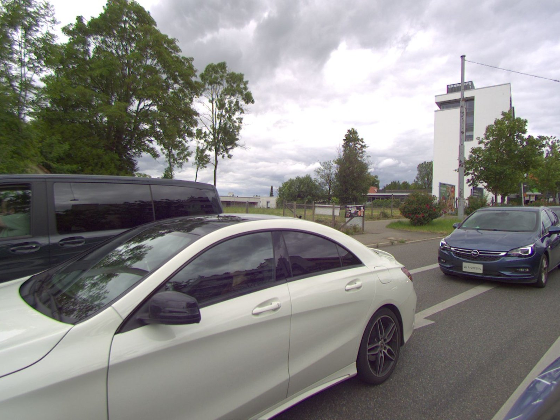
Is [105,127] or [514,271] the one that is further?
[105,127]

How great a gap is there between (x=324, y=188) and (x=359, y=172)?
265 inches

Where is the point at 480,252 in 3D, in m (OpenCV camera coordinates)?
(3.65, 0.75, 6.50)

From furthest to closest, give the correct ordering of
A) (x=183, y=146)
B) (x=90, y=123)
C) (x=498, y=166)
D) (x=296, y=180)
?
(x=296, y=180), (x=183, y=146), (x=498, y=166), (x=90, y=123)

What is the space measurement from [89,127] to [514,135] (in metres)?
32.8

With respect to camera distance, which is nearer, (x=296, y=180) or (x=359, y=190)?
(x=296, y=180)

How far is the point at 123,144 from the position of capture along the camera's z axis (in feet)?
84.7

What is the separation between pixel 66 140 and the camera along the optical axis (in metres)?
21.1

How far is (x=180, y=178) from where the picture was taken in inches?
194

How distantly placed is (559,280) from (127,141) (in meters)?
26.6

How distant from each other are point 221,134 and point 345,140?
124ft

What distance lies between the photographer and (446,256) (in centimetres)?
707

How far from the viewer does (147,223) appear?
3020 millimetres

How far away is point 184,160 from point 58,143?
1924 centimetres

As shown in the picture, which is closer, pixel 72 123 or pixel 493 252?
pixel 493 252

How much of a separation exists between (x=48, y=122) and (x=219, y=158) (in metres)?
14.5

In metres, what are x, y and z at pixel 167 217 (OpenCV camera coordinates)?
(-1.05, 0.07, 3.19)

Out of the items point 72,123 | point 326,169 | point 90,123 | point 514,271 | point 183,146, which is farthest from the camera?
point 326,169

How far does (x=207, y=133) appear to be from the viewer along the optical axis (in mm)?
41316

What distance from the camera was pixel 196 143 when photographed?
41034mm

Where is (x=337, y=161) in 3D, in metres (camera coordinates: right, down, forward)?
(11.07, -9.04, 68.26)

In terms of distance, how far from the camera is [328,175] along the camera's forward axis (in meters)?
62.3

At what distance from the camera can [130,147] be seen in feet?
83.3
